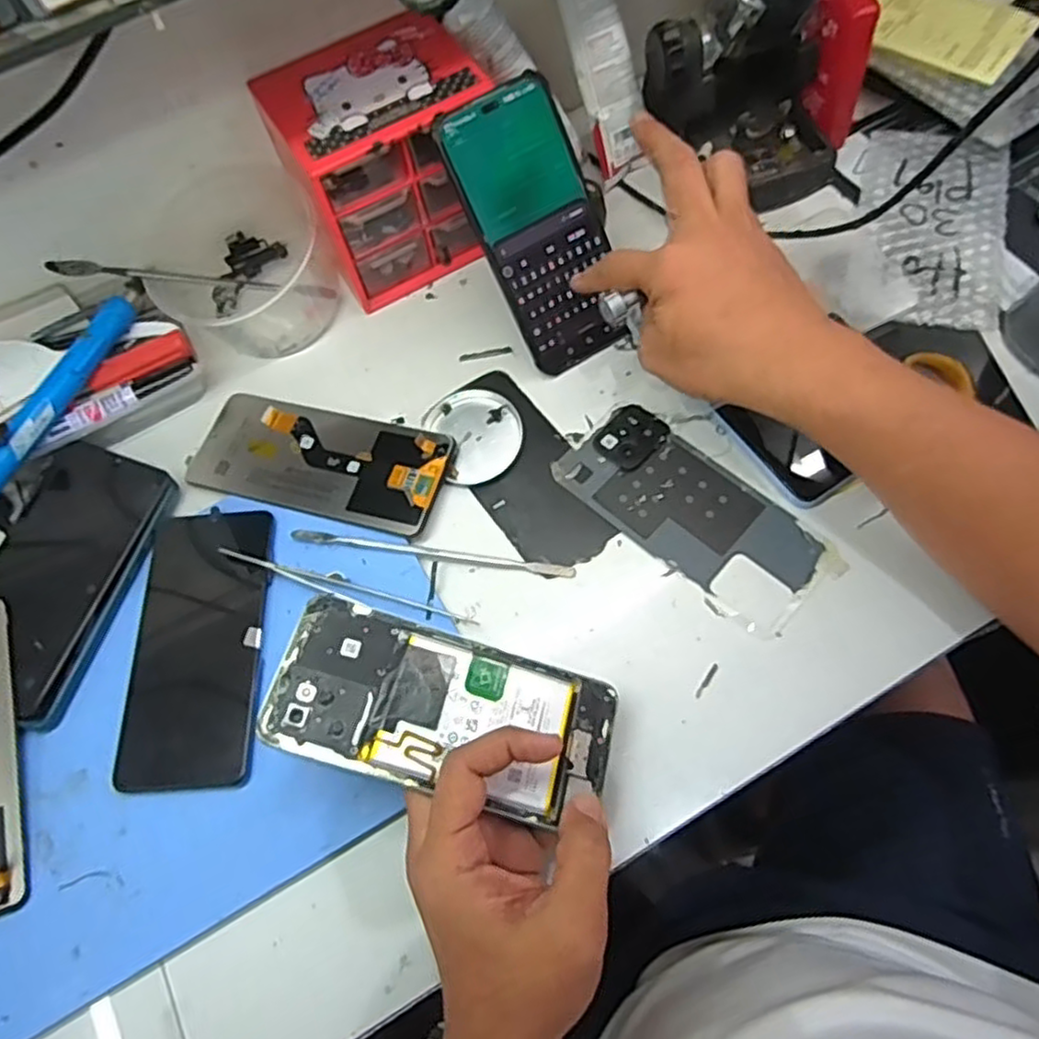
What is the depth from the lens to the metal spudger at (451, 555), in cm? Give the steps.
Edges: (292, 535), (576, 575)
Physical size across the line of sight: about 17.1 cm
Size in pixels = sqrt((576 - 292)^2 + (575 - 535)^2) = 287 px
Focal length: about 710 px
Distance from the camera = focal length * physical size / size in pixels = 710 * 17.1 / 287 = 42.3 cm
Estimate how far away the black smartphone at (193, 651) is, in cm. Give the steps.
Edges: (217, 512), (177, 792)
Physical size across the line of sight: about 16.0 cm
Size in pixels = sqrt((217 - 177)^2 + (792 - 512)^2) = 283 px
Distance from the camera = focal length * physical size / size in pixels = 710 * 16.0 / 283 = 40.1 cm
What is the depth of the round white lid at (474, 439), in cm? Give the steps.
Edges: (455, 391), (497, 478)
Physical size across the line of sight: about 6.1 cm
Size in pixels = sqrt((497 - 455)^2 + (478 - 391)^2) = 97 px
Distance from the camera = focal length * physical size / size in pixels = 710 * 6.1 / 97 = 44.6 cm
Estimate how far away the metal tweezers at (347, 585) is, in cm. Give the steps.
Edges: (221, 554), (475, 622)
Physical size across the line of sight: about 15.1 cm
Size in pixels = sqrt((475 - 221)^2 + (622 - 554)^2) = 263 px
Distance from the camera = focal length * physical size / size in pixels = 710 * 15.1 / 263 = 40.8 cm
